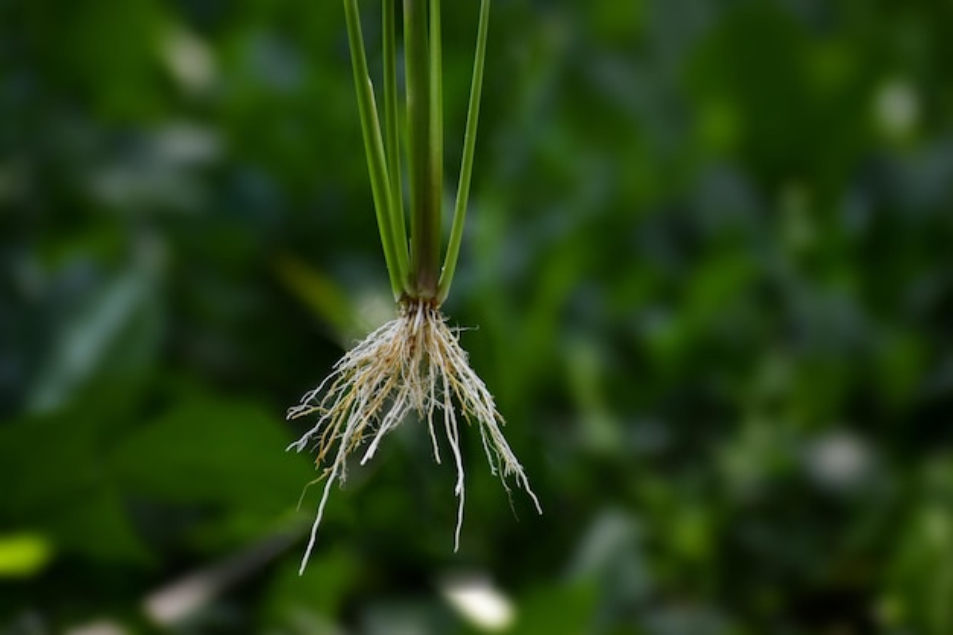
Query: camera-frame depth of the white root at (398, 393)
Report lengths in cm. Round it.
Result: 58 cm
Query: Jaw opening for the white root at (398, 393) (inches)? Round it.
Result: 3 in
